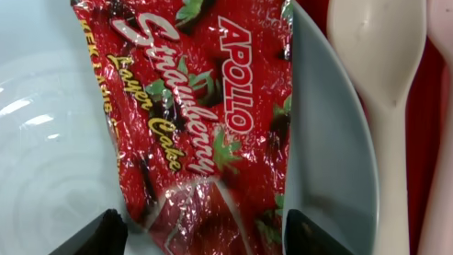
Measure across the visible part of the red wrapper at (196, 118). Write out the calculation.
Actual span ≈ 5.2 cm
Edges: (107, 118), (289, 118)
Apparent span = 289 − 107 = 182 px
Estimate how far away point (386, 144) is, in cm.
10.3
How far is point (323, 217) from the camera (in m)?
0.106
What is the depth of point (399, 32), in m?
0.098
